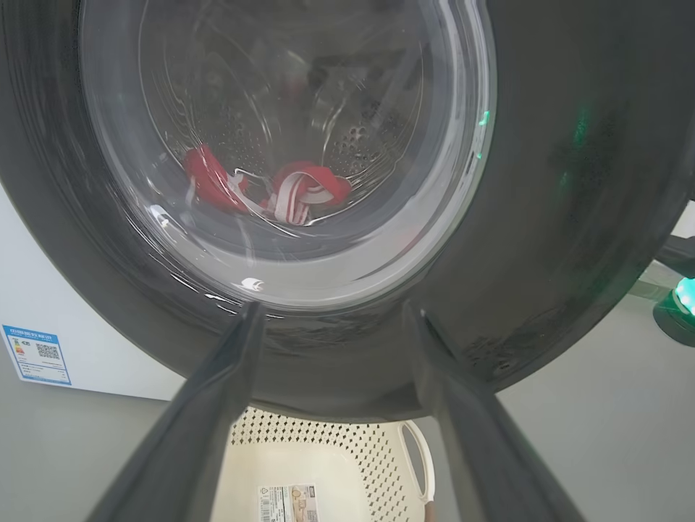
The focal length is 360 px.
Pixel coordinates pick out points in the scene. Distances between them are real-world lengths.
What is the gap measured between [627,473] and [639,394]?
0.926 feet

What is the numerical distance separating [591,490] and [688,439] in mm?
382

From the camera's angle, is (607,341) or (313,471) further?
(607,341)

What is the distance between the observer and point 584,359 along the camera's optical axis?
3.061 feet

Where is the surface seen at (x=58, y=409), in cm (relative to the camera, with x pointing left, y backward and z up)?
(41.9, -48.2, -21.5)

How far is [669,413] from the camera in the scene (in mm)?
853

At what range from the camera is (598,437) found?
0.73 metres

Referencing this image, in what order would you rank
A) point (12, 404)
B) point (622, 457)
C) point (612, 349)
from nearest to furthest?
point (12, 404), point (622, 457), point (612, 349)

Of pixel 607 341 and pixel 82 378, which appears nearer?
pixel 82 378

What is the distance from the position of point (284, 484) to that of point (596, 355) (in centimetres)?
89.9

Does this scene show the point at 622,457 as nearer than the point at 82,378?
No

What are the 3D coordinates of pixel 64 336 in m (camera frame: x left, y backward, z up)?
(0.359, -0.425, -0.097)

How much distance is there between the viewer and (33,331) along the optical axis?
0.42m

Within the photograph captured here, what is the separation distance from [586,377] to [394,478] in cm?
67.1

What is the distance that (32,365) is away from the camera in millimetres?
457

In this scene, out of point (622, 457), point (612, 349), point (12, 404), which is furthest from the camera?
point (612, 349)

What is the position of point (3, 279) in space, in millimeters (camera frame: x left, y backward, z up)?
(386, -367, -21)

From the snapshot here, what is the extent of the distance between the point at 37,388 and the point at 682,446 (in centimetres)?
125.6

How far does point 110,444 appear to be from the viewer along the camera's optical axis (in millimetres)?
466

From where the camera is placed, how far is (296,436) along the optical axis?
1.735 ft

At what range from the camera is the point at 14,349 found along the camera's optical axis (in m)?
0.44

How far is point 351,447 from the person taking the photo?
53.6 centimetres

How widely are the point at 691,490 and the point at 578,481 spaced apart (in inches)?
10.91
